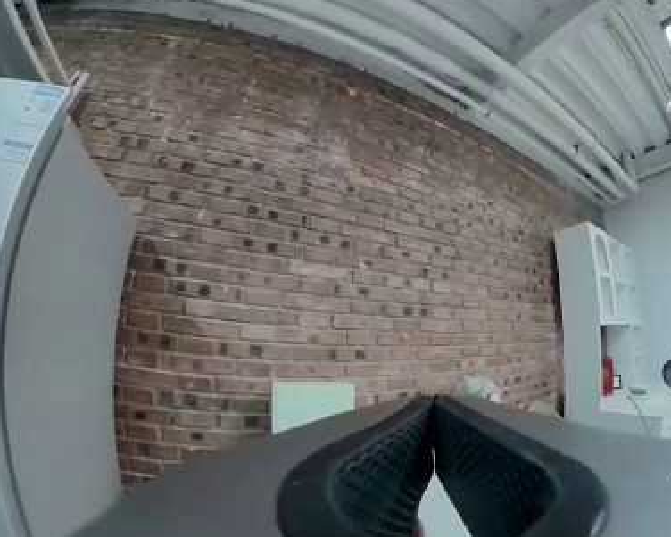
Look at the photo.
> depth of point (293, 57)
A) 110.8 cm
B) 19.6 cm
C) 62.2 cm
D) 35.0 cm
A) 110.8 cm
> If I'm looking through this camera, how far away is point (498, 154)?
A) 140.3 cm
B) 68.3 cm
A) 140.3 cm
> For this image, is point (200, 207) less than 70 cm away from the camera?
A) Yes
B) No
B) No
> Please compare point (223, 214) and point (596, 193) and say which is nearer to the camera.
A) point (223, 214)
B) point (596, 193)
A) point (223, 214)
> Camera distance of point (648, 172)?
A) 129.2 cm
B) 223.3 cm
A) 129.2 cm
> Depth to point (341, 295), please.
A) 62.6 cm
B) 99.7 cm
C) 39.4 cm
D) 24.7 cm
B) 99.7 cm
